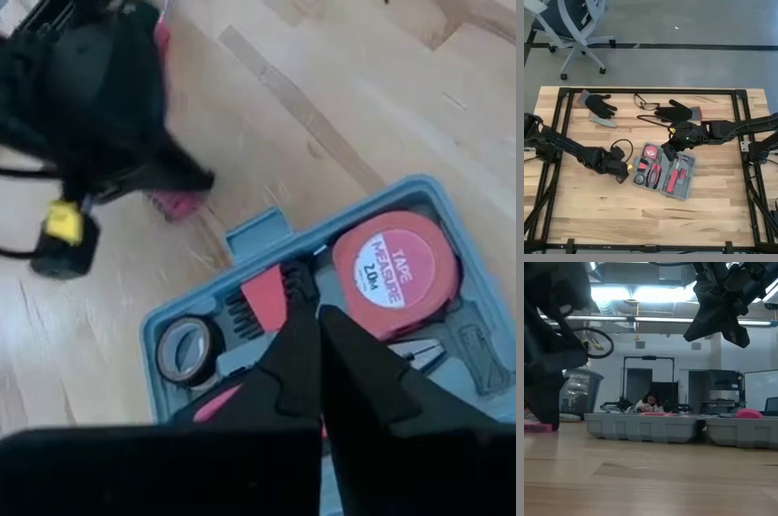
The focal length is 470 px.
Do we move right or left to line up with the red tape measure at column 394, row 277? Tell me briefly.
From what I can see, right.
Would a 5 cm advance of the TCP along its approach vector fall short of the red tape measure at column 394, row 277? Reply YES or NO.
YES.
